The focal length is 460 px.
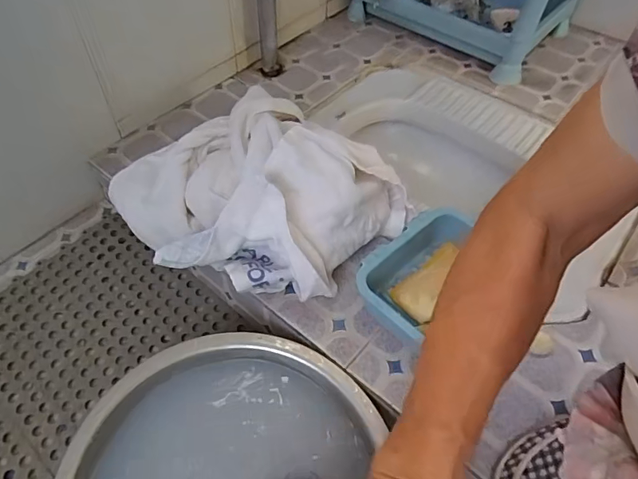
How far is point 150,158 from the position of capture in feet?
2.19

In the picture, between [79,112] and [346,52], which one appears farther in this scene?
[346,52]

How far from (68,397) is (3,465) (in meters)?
0.10

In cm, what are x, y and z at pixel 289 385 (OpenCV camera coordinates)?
(-3.3, 16.1, 50.8)

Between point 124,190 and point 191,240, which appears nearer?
point 191,240

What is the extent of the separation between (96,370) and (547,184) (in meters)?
0.56

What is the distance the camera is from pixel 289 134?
0.55 m

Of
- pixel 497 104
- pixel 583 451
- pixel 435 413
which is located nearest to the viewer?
pixel 583 451

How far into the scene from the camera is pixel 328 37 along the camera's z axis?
0.94m

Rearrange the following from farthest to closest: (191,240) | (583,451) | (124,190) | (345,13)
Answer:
(345,13) > (124,190) > (191,240) > (583,451)

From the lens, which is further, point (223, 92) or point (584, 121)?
point (223, 92)

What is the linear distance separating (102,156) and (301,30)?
18.54 inches

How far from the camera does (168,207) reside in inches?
22.71

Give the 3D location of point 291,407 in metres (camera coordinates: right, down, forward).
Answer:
(-0.030, 0.181, 0.499)

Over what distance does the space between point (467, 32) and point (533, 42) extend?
0.11m

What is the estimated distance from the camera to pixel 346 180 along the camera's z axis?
0.56 metres

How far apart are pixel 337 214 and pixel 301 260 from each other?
0.07 meters

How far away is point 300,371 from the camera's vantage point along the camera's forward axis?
1.687 ft

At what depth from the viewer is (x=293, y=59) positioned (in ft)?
2.90

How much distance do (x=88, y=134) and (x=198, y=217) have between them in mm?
289

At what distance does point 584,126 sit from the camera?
30.2cm

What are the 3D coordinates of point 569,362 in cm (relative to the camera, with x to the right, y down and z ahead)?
(27.0, 13.4, 52.3)

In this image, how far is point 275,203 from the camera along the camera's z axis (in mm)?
502
